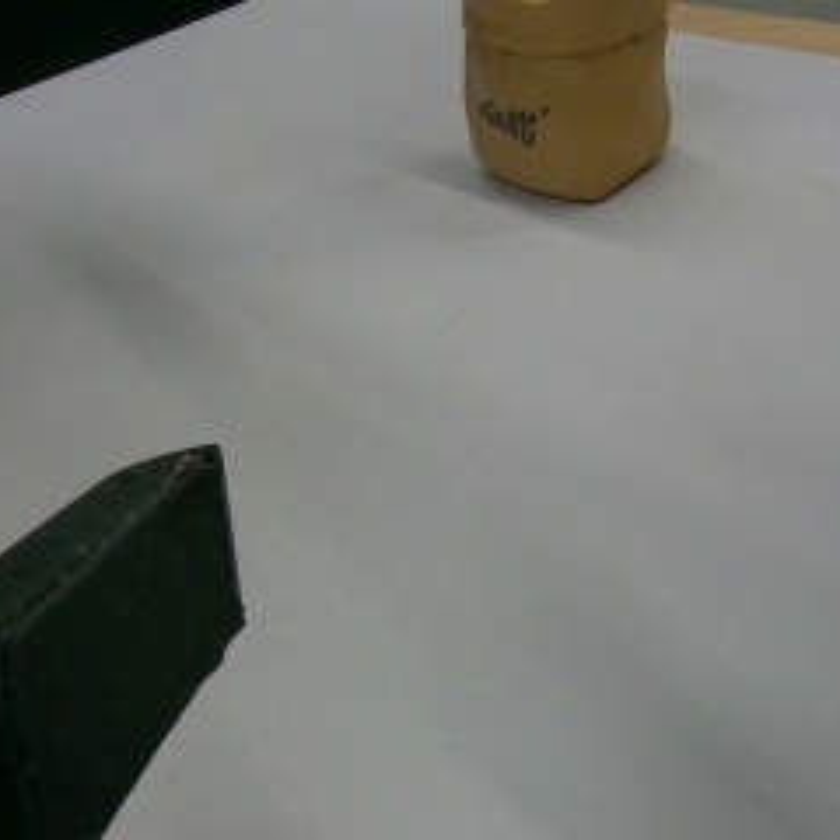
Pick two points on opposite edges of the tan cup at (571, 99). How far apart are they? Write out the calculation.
Actual size ≈ 7.8 cm
Endpoints: (467, 99), (666, 99)
Apparent size = 666 - 467 = 199 px
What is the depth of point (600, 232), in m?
0.286
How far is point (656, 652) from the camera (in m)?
0.164
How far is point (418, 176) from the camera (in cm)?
34.1
